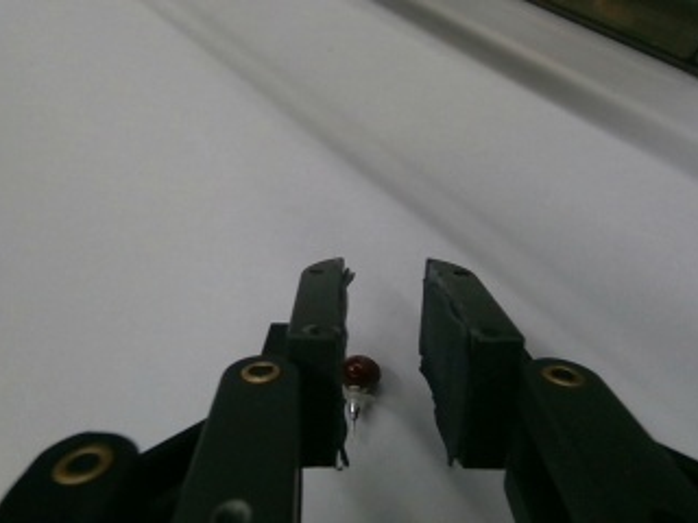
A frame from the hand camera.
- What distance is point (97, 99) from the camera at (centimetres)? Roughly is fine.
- About 20 centimetres.
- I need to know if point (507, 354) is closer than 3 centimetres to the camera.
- No.
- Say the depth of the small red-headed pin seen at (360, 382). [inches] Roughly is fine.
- About 5 inches.
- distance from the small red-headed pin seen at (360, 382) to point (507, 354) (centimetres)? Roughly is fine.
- About 6 centimetres.
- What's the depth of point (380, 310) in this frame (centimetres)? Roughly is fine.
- About 14 centimetres.
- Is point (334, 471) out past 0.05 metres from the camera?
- Yes.
